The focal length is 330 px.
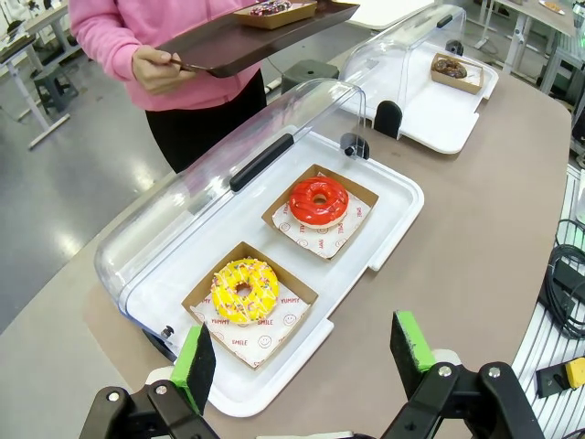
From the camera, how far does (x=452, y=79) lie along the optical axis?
2.329 feet

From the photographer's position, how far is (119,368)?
418 mm

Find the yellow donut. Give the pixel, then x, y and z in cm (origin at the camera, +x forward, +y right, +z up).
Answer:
[243, 290], at (44.5, -6.6, -9.1)

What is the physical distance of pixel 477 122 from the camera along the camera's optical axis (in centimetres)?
65.8

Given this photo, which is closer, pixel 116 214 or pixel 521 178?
pixel 521 178

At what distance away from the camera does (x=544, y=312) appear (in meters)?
0.543

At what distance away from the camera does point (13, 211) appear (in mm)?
1761

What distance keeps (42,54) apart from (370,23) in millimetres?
4166

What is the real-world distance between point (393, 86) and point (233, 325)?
0.498m

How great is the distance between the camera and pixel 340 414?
0.369m

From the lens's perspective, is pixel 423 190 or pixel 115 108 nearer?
pixel 423 190

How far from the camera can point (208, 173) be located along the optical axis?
0.359m

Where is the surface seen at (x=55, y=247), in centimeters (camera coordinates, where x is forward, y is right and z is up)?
(159.2, -138.7, -13.6)

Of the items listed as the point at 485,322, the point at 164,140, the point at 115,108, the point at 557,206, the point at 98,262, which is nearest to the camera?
the point at 98,262

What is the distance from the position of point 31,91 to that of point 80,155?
73.77 inches

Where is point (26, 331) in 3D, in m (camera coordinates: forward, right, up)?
(1.309, -1.433, -0.580)

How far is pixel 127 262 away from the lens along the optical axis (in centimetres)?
30.5

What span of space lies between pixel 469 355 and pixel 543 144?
56.2 centimetres
